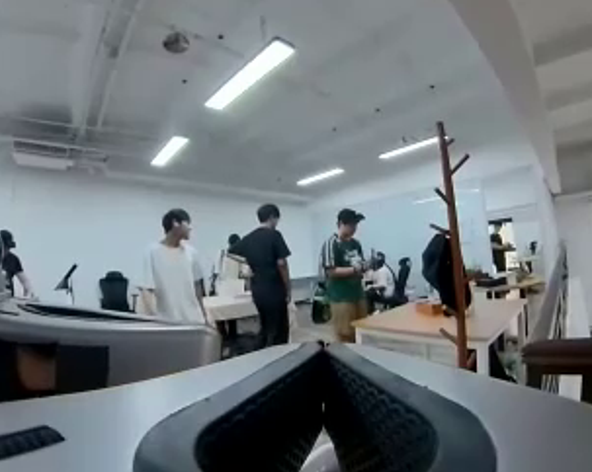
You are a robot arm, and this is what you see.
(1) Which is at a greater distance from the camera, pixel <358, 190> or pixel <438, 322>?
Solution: pixel <358, 190>
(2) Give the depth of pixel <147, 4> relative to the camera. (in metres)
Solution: 2.1 metres
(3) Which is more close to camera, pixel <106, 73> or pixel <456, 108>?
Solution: pixel <106, 73>
